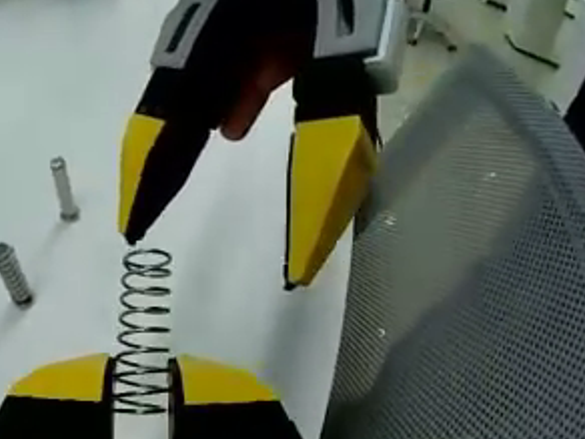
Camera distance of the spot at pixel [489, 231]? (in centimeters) The depth is 28.0 centimeters.
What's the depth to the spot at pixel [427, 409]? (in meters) 0.251 meters or so.
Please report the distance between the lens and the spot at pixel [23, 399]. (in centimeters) Depth: 7.1 centimeters.
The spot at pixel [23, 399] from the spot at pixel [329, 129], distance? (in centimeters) Looks like 10.6 centimeters.
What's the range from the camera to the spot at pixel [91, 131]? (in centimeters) Somewhere near 38.3 centimeters.
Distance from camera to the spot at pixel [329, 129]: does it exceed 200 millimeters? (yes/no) No.
